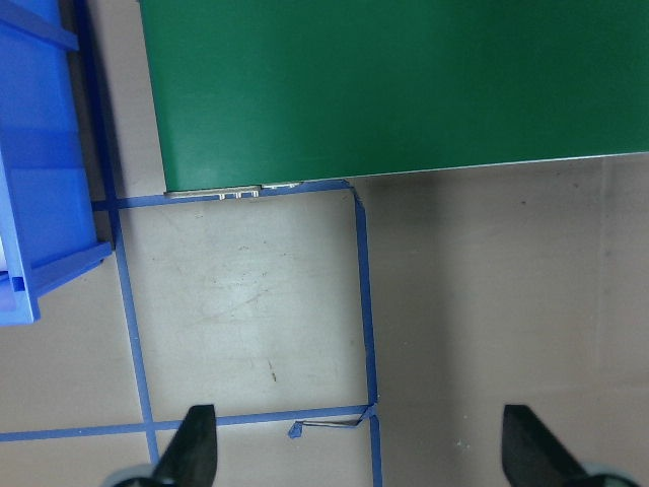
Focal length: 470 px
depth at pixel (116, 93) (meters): 0.437
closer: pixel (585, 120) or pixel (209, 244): pixel (585, 120)
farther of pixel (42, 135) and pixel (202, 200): pixel (202, 200)
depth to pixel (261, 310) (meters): 0.480
